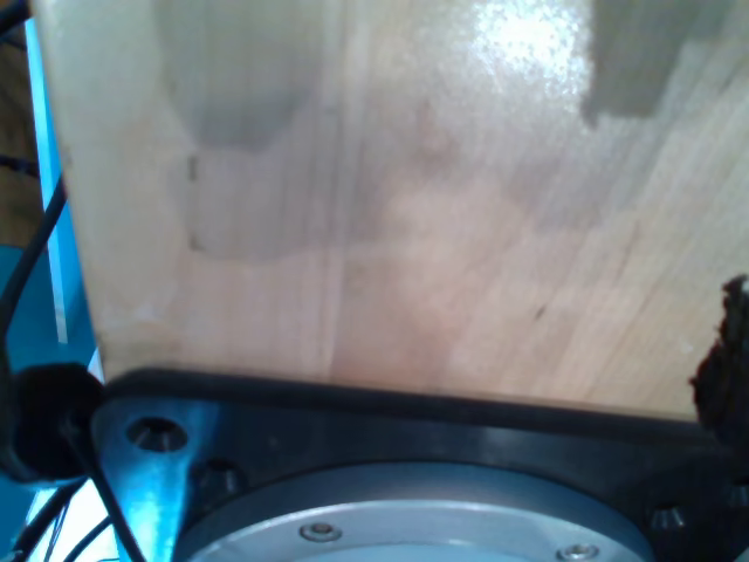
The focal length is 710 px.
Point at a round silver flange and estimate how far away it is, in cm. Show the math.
Location: (414, 512)
Endpoints: (215, 512), (616, 512)
Span in pixels = 616 − 215 = 401 px
Actual span ≈ 8.3 cm
Distance from the camera = focal length × actual span / span in pixels = 710 × 8.3 / 401 = 14.7 cm
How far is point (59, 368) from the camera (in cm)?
15.1
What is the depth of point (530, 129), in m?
0.100
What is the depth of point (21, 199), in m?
1.230
